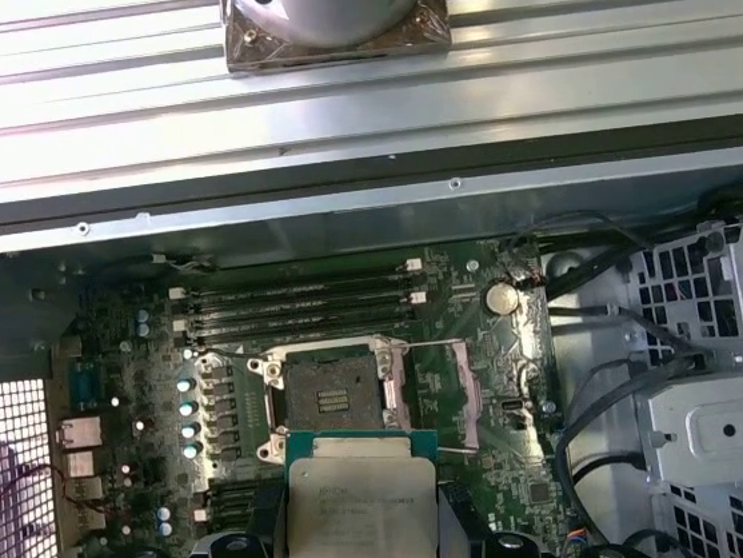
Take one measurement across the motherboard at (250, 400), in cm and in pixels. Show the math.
True span ≈ 30.4 cm
Opposite edges: (70, 404), (557, 395)
Apparent span = √((557 − 70)² + (404 − 395)²) = 487 px
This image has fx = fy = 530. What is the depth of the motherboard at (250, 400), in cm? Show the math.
Depth = focal length × true span ÷ apparent span = 530 × 30.4 ÷ 487 = 33.1 cm
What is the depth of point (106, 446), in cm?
32.3
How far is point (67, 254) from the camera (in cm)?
25.9
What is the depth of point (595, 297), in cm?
35.3
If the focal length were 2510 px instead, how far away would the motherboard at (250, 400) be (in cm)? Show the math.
Depth = focal length × true span ÷ apparent span = 2510 × 30.4 ÷ 487 = 156.7 cm
